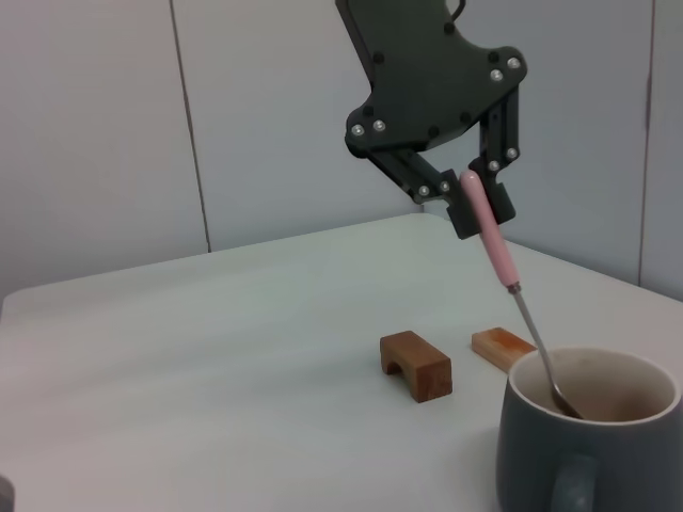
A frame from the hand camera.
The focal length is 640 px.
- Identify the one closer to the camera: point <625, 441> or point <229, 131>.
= point <625, 441>
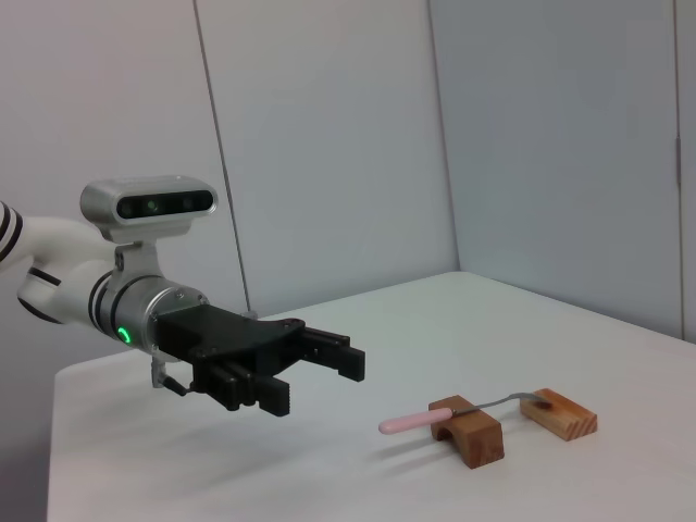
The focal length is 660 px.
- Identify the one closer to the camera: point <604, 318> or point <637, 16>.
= point <637, 16>
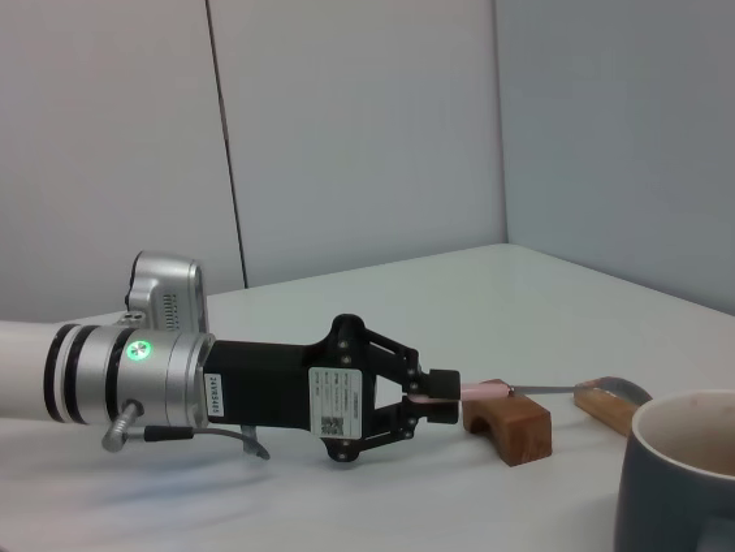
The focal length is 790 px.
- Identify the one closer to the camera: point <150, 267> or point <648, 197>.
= point <150, 267>
